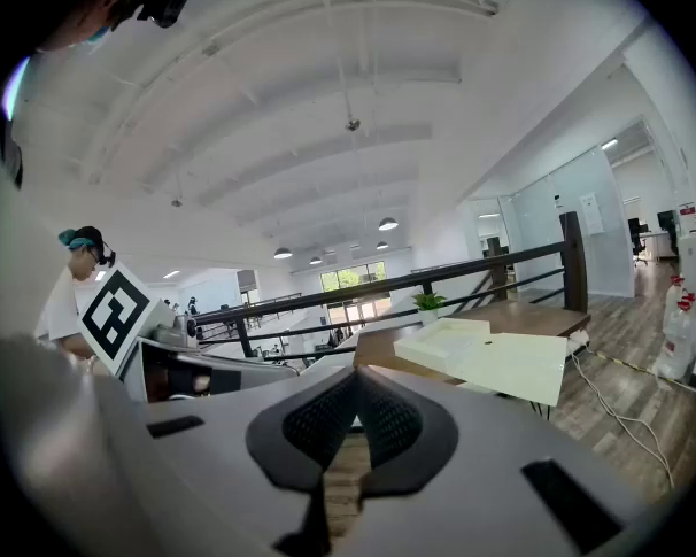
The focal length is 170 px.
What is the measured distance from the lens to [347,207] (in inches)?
197.39

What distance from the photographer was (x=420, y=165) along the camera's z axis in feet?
11.943

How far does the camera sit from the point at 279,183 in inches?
141.47

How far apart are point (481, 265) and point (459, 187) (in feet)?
8.273

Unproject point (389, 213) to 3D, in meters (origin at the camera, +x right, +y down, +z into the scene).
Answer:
(1.353, -2.143, 5.391)

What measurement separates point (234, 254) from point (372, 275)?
4471 millimetres

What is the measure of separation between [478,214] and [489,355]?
171.45 inches

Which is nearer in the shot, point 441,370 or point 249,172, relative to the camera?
point 441,370

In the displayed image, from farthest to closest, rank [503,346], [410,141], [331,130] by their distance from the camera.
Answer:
1. [410,141]
2. [331,130]
3. [503,346]

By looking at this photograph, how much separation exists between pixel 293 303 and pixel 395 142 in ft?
12.119

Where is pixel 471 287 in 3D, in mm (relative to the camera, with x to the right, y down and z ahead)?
(1912, 136, 2344)

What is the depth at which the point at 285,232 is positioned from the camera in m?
5.723

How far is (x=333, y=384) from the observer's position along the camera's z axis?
0.084 m

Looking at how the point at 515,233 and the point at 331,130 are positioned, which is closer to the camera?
the point at 331,130

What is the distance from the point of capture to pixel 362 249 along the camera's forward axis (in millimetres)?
6001

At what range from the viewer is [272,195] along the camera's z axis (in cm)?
394.3

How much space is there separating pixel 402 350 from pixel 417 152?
13.877ft

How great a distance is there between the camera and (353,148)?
304.1 cm

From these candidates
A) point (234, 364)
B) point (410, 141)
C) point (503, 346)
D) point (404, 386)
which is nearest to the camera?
point (404, 386)

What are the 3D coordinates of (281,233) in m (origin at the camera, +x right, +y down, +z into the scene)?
(-2.272, -1.542, 5.726)

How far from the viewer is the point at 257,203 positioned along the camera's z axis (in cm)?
407.4

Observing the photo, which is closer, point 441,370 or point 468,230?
point 441,370

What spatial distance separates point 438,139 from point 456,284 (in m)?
2.808
